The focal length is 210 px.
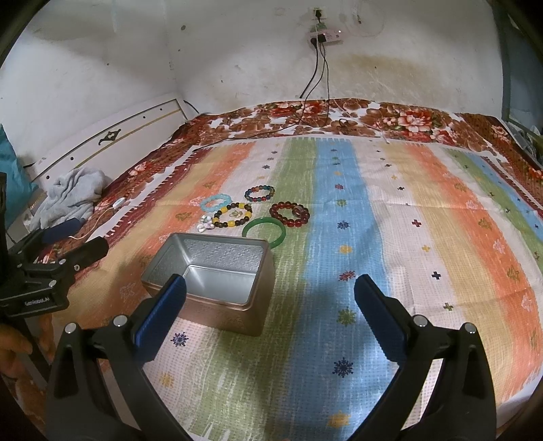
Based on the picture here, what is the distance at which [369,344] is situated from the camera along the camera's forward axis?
0.174m

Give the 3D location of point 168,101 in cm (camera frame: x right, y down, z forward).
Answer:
(-65.5, -75.1, 105.8)

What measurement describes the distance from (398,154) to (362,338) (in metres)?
0.565

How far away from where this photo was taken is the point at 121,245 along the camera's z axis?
368 mm

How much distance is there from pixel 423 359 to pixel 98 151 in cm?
112.1

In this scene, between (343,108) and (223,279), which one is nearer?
(223,279)

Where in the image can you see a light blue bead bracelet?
[216, 202]

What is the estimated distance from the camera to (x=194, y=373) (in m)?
0.173

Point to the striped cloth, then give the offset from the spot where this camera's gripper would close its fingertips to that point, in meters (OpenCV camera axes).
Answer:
(390, 237), offset (0.189, -0.007, 0.164)

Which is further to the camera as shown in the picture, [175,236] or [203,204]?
[203,204]

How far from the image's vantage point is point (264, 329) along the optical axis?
21.7 centimetres

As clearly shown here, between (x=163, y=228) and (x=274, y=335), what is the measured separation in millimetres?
323

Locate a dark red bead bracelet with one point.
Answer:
[289, 213]

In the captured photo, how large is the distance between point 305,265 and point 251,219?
0.150 meters

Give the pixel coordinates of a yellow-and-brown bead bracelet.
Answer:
(232, 215)

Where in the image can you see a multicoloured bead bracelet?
(260, 193)

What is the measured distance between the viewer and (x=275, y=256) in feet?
1.020

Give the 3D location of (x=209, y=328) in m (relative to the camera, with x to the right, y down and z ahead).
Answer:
(-0.076, 0.133, 0.222)

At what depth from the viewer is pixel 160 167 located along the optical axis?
722 mm

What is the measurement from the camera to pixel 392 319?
0.067 meters

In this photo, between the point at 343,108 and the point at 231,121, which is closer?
the point at 343,108

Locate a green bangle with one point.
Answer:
(265, 227)

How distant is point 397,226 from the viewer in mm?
309
